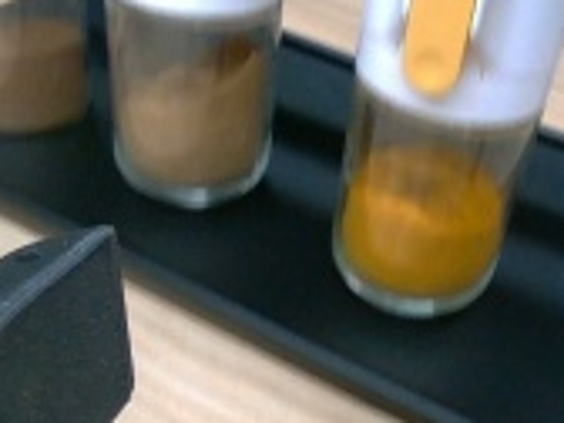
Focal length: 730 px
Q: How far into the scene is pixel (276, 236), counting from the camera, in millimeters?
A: Around 263mm.
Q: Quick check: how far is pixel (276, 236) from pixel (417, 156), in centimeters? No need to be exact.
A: Roughly 8cm in a straight line.
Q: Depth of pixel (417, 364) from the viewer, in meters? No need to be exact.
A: Looks like 0.22m.
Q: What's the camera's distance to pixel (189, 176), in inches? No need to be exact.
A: Somewhere near 10in.
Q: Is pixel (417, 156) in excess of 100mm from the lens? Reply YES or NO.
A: YES
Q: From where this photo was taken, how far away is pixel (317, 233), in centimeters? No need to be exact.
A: Close to 27cm.
